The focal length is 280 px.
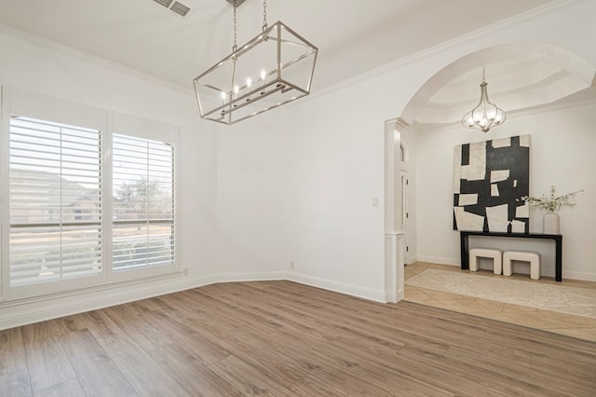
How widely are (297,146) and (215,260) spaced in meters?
2.46

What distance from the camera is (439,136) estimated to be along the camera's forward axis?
21.1 feet

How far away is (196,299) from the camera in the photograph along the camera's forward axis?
3898 millimetres

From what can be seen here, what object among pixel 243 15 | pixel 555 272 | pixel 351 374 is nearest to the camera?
pixel 351 374

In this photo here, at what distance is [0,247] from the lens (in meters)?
2.89

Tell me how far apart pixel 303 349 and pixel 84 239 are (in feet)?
9.70

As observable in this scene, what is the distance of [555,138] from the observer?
5145 millimetres

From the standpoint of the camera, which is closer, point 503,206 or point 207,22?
point 207,22

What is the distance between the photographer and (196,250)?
14.9ft

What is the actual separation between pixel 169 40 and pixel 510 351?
15.5ft

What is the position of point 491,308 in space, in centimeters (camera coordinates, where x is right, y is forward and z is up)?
(247, 355, -141)

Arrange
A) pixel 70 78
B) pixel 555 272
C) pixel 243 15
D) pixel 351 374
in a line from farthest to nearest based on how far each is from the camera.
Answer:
pixel 555 272 > pixel 70 78 > pixel 243 15 > pixel 351 374

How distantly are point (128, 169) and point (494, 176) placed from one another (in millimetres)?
6626

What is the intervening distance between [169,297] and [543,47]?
5.29 metres

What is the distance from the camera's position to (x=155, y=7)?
271 cm

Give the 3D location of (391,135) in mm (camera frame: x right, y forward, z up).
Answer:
(1300, 3857, 873)

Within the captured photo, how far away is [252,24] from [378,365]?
136 inches

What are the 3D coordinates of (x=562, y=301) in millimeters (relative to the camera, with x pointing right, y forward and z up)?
(3614, 3801, -1409)

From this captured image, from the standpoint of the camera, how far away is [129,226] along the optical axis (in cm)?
382

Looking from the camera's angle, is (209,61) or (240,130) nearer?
(209,61)

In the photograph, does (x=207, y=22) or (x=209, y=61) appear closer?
(x=207, y=22)

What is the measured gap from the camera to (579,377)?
211 centimetres

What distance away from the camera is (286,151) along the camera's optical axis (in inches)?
203
